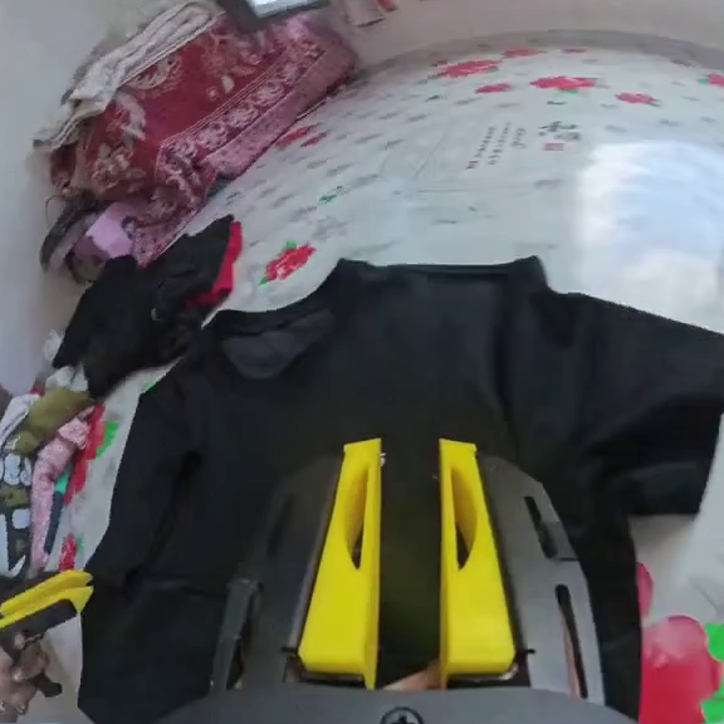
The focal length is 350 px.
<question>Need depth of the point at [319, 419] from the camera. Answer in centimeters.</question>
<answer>Roughly 31.5 cm.</answer>
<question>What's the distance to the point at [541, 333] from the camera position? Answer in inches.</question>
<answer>The point at [541, 333] sits about 10.4 in away.</answer>
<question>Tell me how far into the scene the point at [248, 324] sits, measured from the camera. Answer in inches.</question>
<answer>That's 17.5 in.</answer>
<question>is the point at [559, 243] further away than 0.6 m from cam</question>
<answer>No</answer>
